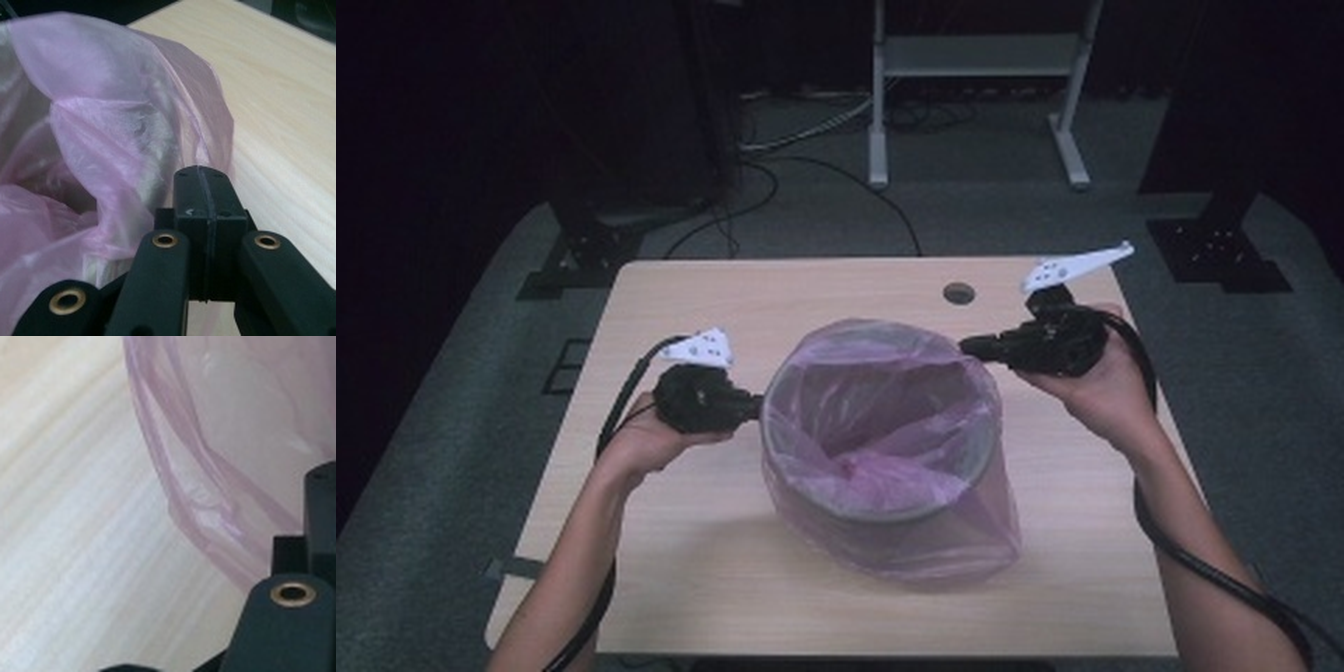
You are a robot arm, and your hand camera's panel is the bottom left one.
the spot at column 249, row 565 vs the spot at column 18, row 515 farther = spot at column 18, row 515
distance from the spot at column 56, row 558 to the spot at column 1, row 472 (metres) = 0.05
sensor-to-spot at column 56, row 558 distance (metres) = 0.23
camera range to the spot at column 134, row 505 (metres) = 0.24
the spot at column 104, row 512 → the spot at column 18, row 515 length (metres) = 0.03
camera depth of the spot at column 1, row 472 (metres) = 0.25
